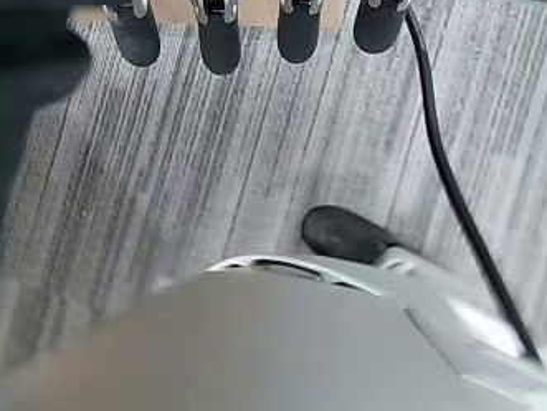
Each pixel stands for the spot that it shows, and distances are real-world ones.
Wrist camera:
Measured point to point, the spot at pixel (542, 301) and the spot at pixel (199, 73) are 47.5 cm apart.
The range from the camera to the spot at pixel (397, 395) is 15.1 cm.
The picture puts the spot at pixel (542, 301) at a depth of 61.8 cm.
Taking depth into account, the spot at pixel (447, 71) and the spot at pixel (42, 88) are 63.5 cm apart.
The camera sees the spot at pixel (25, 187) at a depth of 68.1 cm.
